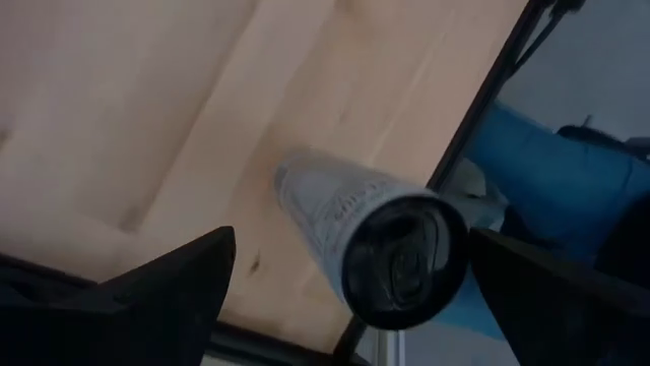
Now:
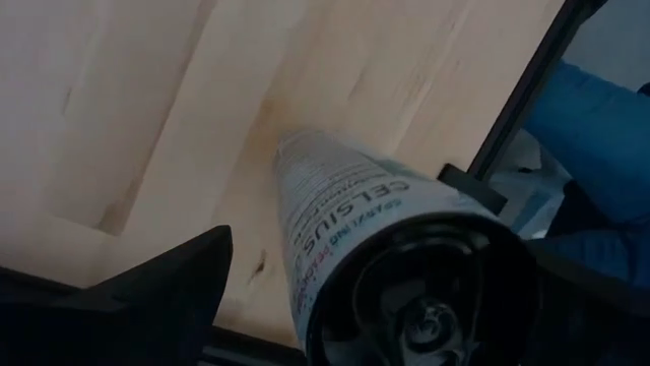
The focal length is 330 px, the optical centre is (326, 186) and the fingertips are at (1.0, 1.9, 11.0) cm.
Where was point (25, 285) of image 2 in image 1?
[51, 276]
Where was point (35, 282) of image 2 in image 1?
[58, 274]
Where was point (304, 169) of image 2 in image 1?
[312, 178]
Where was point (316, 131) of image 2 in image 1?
[314, 149]
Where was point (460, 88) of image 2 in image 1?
[421, 119]
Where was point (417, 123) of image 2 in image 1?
[388, 145]
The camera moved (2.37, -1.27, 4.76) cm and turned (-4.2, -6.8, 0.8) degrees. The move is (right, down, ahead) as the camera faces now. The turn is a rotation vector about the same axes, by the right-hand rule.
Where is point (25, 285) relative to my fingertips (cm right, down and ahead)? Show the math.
Match in image 1: (51, 276)
Lens distortion: small
With the camera's turn undone = (51, 276) rotated by (4.2, 6.8, -0.8) degrees = (116, 247)
Shift in x = 116 - 25 = 91 px
Pixels from centre = 116 - 326 = -210 px
Depth = (focal length * move right - pixels from centre * move ahead) / shift = (330 * 2.37 - (-210) * 4.76) / 91 = (782.1 - (-999.6)) / 91 = 1781.7 / 91 = 19.6 cm
Right of the camera ~ -18.1 cm
Down from the camera ~ 6.0 cm
From the fingertips = (right, down, depth) - fingertips = (-18.1, 6.0, 19.6) - (1.0, 1.9, 11.0) = (-19.1, 4.1, 8.6) cm
Between the fingers? no
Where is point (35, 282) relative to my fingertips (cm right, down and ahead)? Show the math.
Match in image 1: (58, 274)
Lens distortion: small
With the camera's turn undone = (58, 274) rotated by (4.2, 6.8, -0.8) degrees = (122, 246)
Shift in x = 122 - 35 = 87 px
Pixels from centre = 122 - 326 = -204 px
Depth = (focal length * move right - pixels from centre * move ahead) / shift = (330 * 2.37 - (-204) * 4.76) / 87 = (782.1 - (-971.04)) / 87 = 1753.14 / 87 = 20.2 cm
Right of the camera ~ -18.1 cm
Down from the camera ~ 5.9 cm
From the fingertips = (right, down, depth) - fingertips = (-18.1, 5.9, 20.2) - (1.0, 1.9, 11.0) = (-19.1, 4.0, 9.2) cm
Between the fingers? no
